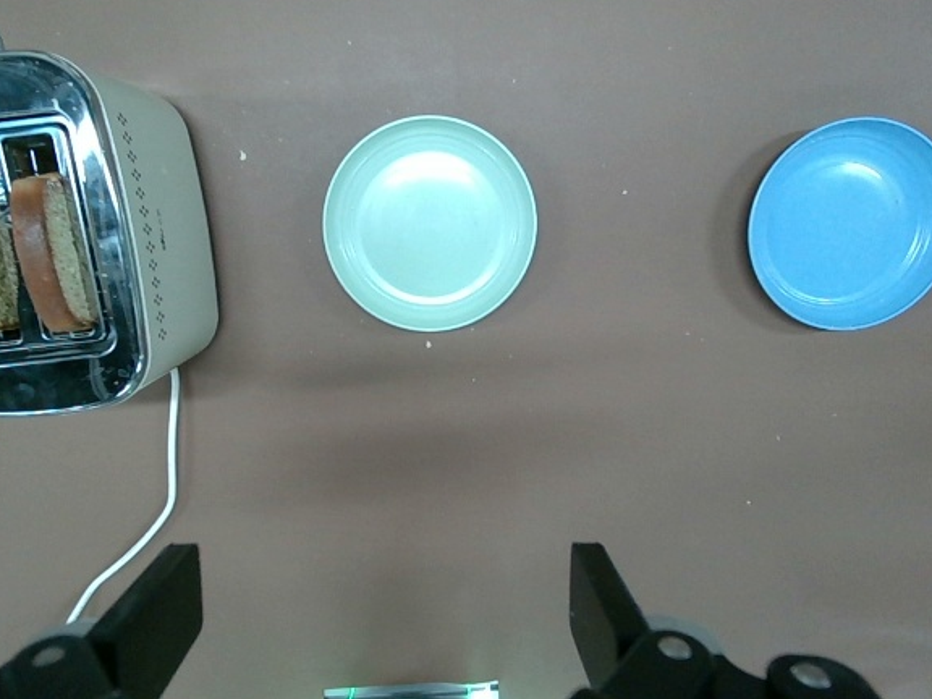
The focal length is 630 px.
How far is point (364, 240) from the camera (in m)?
0.601
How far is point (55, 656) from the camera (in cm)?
10.3
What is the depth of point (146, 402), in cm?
63.9
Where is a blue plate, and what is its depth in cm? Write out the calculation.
Pixel: (845, 219)
Edge pixels: (843, 120), (843, 329)
Apparent size = 329 - 120 = 209 px
Real size ~ 19.7 cm
Depth = focal length * real size / apparent size = 630 * 19.7 / 209 = 59.4 cm
